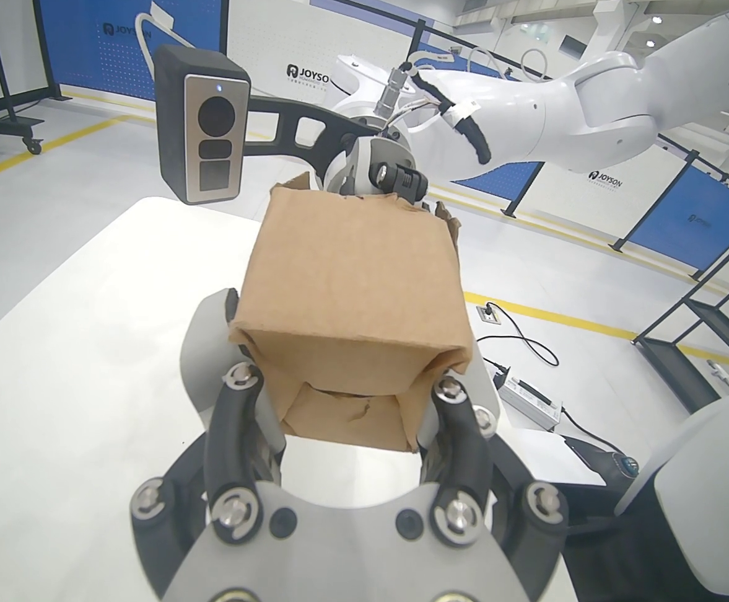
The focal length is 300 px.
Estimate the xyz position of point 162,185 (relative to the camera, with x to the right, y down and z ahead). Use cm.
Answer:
(-121.9, -70.4, 171.9)

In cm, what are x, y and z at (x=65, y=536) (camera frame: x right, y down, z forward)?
(-20.6, 16.2, 16.7)

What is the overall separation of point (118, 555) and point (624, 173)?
4.208 m

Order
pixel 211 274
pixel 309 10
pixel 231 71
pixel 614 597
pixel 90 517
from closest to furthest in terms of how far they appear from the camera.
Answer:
pixel 231 71, pixel 90 517, pixel 211 274, pixel 614 597, pixel 309 10

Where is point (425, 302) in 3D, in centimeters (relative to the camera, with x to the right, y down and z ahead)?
(1.9, 0.0, 9.4)

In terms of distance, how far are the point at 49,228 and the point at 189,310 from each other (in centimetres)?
148.7

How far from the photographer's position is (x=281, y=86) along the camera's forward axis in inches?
97.42

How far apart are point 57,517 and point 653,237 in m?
4.887

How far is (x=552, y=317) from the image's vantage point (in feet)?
6.221

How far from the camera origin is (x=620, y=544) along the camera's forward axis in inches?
20.32

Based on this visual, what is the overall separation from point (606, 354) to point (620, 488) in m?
1.424

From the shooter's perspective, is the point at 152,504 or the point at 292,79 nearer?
the point at 152,504

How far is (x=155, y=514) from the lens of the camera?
6.2 centimetres

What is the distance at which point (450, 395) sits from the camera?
90 mm

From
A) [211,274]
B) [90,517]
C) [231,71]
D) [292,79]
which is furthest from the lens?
[292,79]

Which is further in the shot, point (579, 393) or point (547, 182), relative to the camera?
point (547, 182)

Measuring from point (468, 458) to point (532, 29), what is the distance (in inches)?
242.18

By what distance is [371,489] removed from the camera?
0.265 meters

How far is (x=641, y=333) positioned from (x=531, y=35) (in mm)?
4620

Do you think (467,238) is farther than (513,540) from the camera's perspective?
Yes

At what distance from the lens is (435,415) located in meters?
0.090

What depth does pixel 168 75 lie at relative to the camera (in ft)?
0.385

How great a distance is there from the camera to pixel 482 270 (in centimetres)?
213.3
